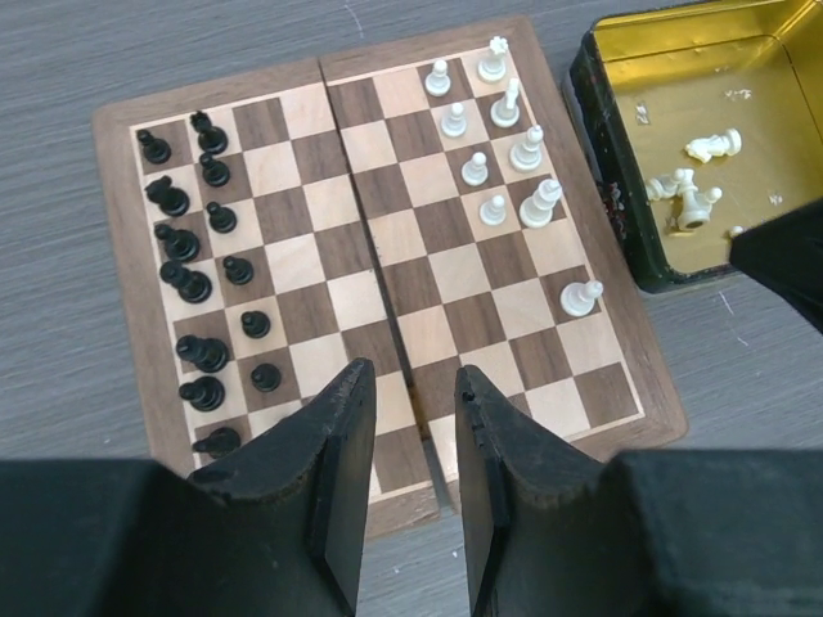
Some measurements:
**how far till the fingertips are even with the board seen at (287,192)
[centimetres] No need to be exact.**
I'd say 19 cm.

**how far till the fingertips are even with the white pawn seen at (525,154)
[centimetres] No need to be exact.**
I'd say 21 cm.

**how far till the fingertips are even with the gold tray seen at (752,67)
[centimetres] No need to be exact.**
I'd say 30 cm.

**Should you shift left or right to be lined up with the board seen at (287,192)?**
That's left.

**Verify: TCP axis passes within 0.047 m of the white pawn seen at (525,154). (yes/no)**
No.

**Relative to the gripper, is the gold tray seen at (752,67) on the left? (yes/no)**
No.

